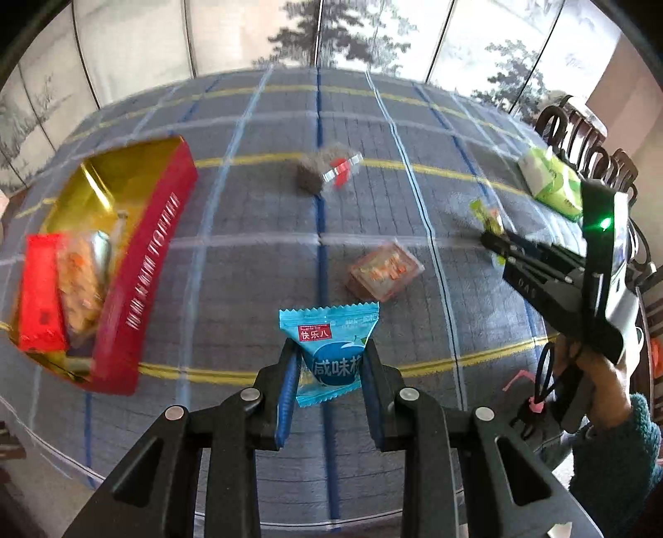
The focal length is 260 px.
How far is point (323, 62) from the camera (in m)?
0.69
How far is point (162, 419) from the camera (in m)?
0.06
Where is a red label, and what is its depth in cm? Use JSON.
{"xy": [309, 333], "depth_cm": 10.4}
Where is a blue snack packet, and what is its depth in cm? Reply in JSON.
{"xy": [330, 335], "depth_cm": 10.4}
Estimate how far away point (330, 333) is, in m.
0.10
